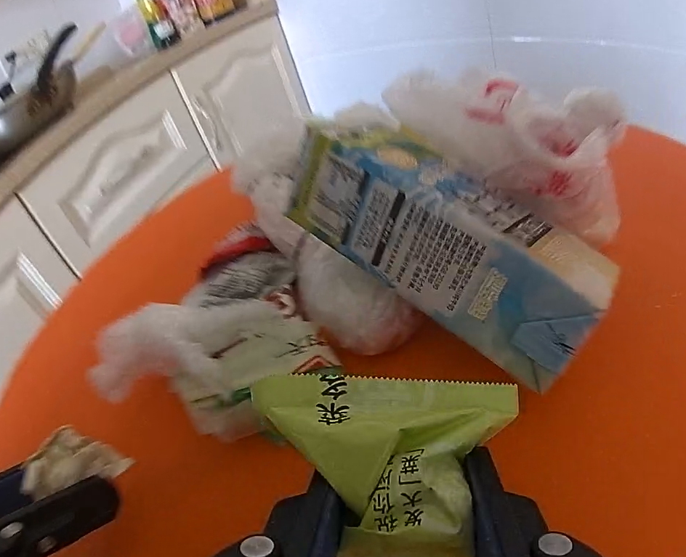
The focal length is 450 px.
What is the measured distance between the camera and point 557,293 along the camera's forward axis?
125mm

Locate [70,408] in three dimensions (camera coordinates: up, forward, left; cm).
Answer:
(-7.1, 23.0, 17.0)

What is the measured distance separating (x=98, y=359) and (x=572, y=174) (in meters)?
0.28

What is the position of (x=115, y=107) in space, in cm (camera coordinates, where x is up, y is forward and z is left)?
(34.0, 74.3, 44.1)

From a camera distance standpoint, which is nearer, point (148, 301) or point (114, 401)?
point (114, 401)

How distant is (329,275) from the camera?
0.606ft

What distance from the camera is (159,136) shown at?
84.9 cm

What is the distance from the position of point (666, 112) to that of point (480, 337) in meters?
1.09

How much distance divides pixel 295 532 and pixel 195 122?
3.265 ft

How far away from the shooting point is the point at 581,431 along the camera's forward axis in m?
0.13

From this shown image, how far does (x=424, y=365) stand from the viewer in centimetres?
17.6

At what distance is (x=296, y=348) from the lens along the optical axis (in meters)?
0.19

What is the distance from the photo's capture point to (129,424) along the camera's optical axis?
0.662ft

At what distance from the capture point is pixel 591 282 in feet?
0.41

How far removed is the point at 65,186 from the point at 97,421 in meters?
0.64

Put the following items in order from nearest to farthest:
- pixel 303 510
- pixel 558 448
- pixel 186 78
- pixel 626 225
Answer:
pixel 303 510, pixel 558 448, pixel 626 225, pixel 186 78

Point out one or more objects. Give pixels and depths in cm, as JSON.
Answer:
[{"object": "carton", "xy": [448, 246], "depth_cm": 14.3}, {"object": "red-printed plastic bag", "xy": [528, 151], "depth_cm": 14.0}, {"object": "green snack wrapper", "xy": [387, 441], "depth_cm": 9.0}]

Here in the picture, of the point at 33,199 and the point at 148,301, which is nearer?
the point at 148,301
